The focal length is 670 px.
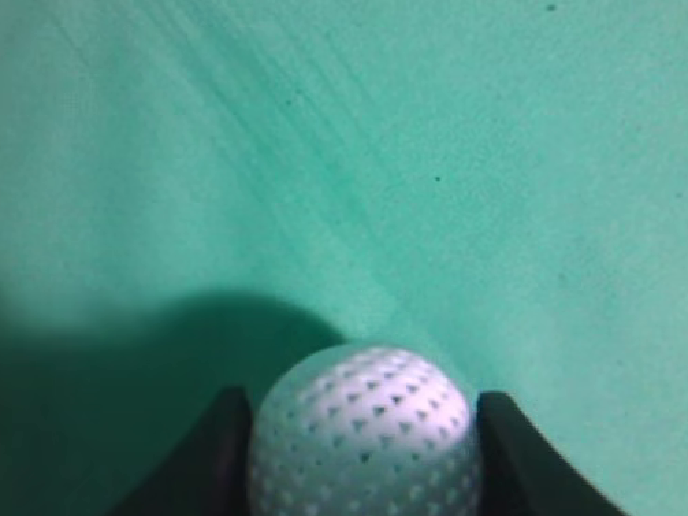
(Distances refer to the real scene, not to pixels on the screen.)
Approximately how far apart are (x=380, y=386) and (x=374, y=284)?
53 millimetres

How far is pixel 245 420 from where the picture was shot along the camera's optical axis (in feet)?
0.35

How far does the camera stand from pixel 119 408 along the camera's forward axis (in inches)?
6.44

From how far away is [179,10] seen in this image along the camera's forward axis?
164 mm

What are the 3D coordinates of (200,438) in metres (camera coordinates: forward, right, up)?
(0.097, -0.020, -0.026)

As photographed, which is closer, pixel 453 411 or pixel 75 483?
pixel 453 411

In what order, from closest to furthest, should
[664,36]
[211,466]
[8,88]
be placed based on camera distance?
[211,466] → [664,36] → [8,88]

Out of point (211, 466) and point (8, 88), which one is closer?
point (211, 466)

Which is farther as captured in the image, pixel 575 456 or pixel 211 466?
pixel 575 456

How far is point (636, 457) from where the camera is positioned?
0.498ft

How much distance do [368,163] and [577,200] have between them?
0.05m

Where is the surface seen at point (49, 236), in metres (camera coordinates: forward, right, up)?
(0.167, -0.072, 0.005)

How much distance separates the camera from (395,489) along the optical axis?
0.10m

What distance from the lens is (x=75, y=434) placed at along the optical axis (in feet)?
0.54

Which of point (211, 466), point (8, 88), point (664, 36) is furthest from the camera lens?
point (8, 88)

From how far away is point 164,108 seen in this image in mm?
164

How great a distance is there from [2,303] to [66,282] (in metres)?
0.02

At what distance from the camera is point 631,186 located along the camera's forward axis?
0.15 metres

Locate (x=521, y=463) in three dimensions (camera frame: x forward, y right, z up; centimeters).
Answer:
(9.0, 2.4, -2.7)

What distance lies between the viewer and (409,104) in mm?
156

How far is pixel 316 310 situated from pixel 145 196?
50 mm

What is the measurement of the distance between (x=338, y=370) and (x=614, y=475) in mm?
82

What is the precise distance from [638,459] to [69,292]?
13.9 cm
